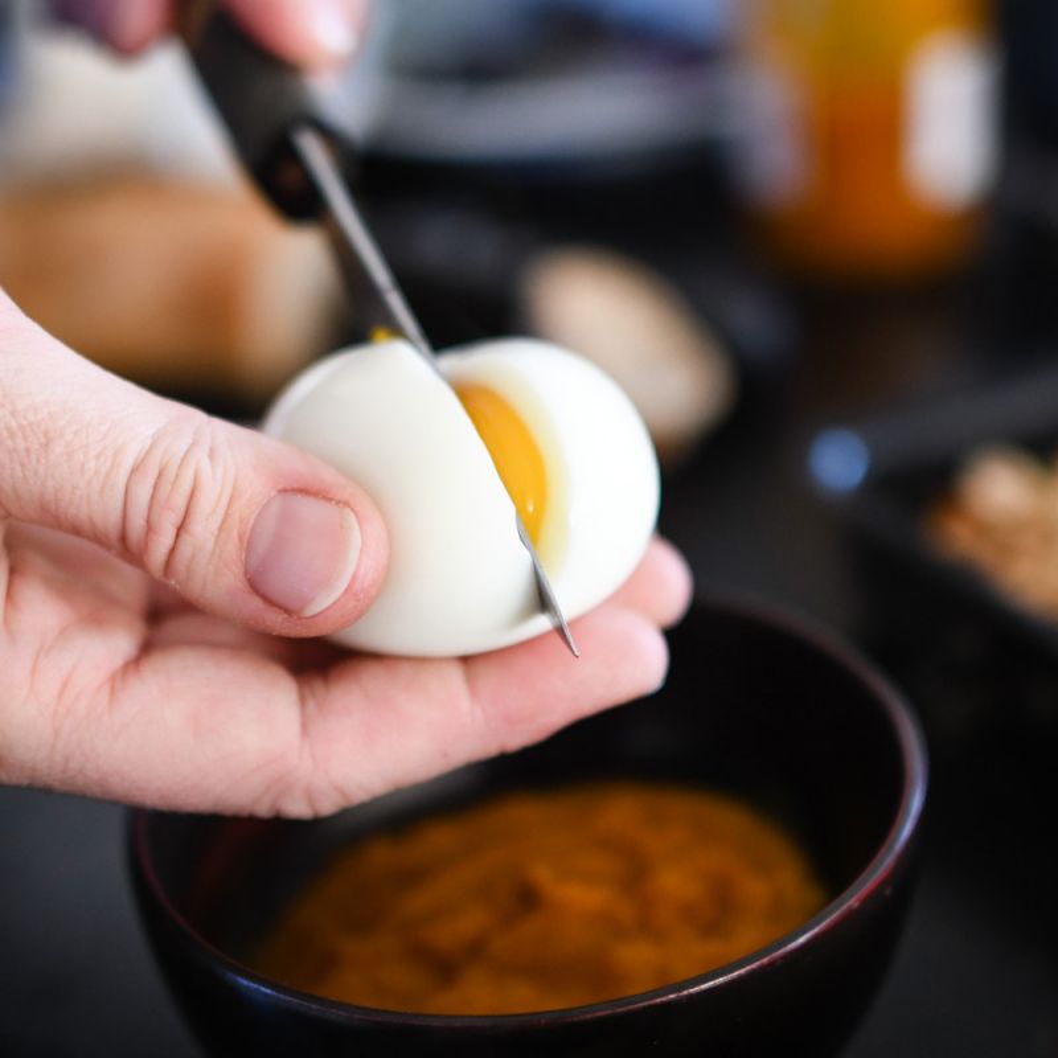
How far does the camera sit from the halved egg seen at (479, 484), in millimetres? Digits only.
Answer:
294
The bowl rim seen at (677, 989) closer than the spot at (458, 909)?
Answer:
yes
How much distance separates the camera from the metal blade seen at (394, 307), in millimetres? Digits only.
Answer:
319
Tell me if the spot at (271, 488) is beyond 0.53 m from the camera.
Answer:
no
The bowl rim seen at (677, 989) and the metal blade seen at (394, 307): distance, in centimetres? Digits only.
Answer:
11.4
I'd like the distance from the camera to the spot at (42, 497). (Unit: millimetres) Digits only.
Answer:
283
